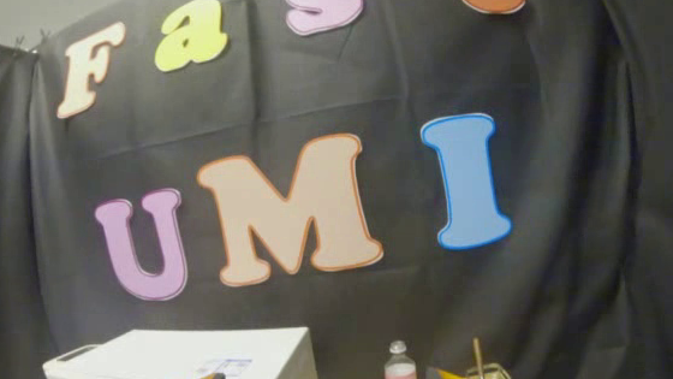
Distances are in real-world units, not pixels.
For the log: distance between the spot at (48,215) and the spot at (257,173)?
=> The actual distance between the spot at (48,215) and the spot at (257,173) is close to 71.1 cm.
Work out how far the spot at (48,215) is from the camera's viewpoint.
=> In this image, the depth of the spot at (48,215) is roughly 91.9 cm.
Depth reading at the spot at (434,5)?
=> The spot at (434,5) appears at a camera distance of 77.3 cm.
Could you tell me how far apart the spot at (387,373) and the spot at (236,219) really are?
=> The distance of the spot at (387,373) from the spot at (236,219) is about 47.9 cm.
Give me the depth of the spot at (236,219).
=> In camera coordinates, the spot at (236,219) has a depth of 81.7 cm.
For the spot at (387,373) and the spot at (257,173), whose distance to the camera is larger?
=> Comparing the spot at (387,373) with the spot at (257,173), the object at greater depth is the spot at (257,173).
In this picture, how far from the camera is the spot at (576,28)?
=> The distance from the camera to the spot at (576,28) is 69.5 cm.
